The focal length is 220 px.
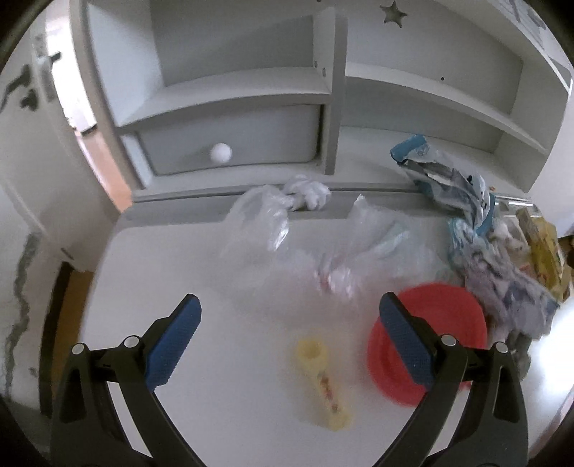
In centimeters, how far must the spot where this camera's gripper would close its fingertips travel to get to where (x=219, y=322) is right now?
4.9

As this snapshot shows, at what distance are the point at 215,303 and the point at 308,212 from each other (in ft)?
0.345

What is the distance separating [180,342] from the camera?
3.06 inches

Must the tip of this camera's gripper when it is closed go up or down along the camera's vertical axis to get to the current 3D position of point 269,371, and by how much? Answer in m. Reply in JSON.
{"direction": "down", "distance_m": 0.046}

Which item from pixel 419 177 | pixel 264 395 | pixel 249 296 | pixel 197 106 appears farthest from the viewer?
pixel 419 177

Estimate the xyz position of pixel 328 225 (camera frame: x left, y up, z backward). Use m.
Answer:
(-0.033, 0.008, -0.178)

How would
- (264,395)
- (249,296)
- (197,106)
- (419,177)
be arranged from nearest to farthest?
(264,395) < (249,296) < (197,106) < (419,177)

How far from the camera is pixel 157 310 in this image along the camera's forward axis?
0.438 ft

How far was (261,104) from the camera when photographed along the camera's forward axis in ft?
0.586

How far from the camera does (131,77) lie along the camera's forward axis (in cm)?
16.0

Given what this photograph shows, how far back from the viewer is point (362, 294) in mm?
142

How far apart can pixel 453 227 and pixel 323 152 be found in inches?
6.25

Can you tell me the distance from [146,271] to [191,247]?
0.149ft

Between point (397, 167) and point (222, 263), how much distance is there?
0.712ft

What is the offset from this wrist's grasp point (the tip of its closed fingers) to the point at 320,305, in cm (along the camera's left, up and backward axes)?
(-2.2, -1.1, -0.8)

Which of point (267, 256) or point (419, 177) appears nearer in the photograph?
point (267, 256)

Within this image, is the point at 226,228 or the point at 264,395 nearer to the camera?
the point at 264,395

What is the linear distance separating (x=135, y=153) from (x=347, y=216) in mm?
236

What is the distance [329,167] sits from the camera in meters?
0.219

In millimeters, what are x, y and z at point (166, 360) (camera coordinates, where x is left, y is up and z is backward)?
(46, -47, -65)

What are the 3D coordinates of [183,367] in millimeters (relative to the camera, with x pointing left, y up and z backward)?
(66, -84, -111)

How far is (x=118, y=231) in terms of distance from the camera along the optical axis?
0.177 metres

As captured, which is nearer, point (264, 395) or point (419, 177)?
point (264, 395)

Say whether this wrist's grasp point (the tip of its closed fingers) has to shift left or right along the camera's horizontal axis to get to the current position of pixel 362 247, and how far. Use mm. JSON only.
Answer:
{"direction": "right", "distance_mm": 59}

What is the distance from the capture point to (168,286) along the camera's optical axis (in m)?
0.145

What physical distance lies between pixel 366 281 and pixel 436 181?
153 mm

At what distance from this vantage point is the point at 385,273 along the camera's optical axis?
0.151 meters
